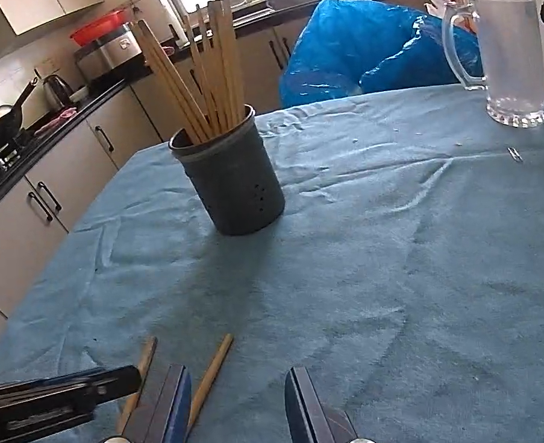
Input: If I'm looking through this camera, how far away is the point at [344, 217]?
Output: About 32.1cm
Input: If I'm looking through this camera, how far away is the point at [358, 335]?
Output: About 22.3cm
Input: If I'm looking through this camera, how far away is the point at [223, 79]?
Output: About 33.2cm
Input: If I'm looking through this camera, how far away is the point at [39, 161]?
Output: About 108.5cm
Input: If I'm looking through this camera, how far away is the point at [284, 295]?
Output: About 27.3cm
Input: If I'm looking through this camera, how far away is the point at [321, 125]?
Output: About 48.3cm
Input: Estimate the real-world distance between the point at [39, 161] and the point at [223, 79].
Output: About 106.2cm
